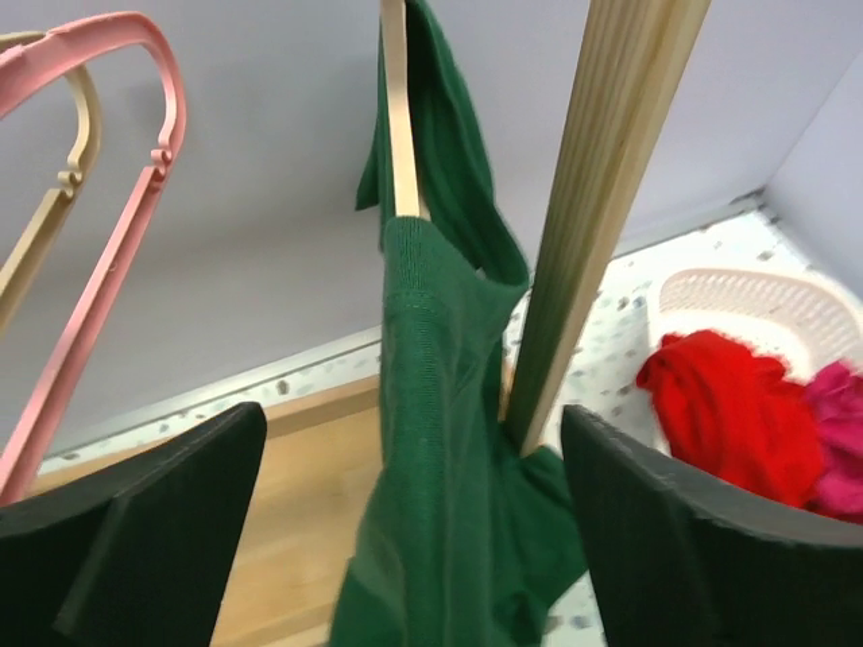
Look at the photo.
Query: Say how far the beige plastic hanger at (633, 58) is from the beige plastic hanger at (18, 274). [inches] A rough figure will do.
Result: ~12 inches
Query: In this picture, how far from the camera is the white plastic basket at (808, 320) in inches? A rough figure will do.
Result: ~25 inches
